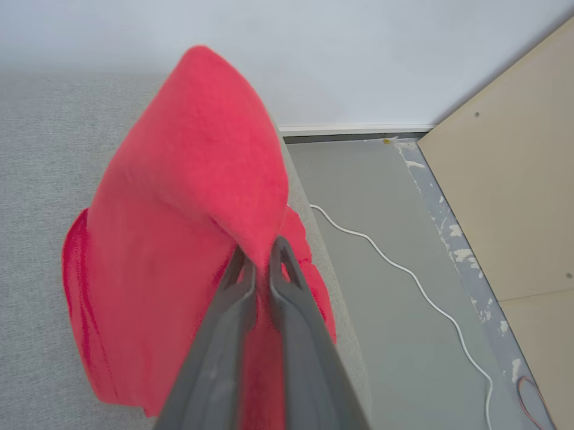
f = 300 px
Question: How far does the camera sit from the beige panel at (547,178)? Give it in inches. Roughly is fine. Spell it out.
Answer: twenty-nine inches

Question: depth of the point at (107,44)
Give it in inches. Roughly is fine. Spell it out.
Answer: seventeen inches

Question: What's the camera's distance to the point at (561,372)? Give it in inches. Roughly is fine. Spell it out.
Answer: thirty inches

